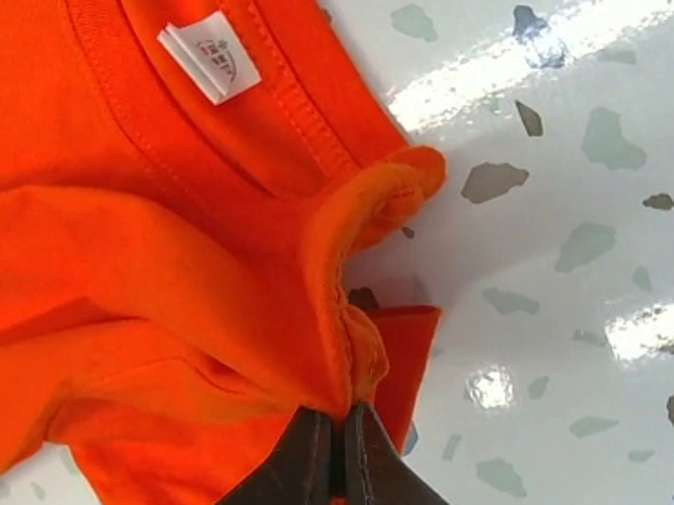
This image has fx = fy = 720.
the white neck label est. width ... 0.019 metres
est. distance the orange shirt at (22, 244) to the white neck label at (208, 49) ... 0.097 metres
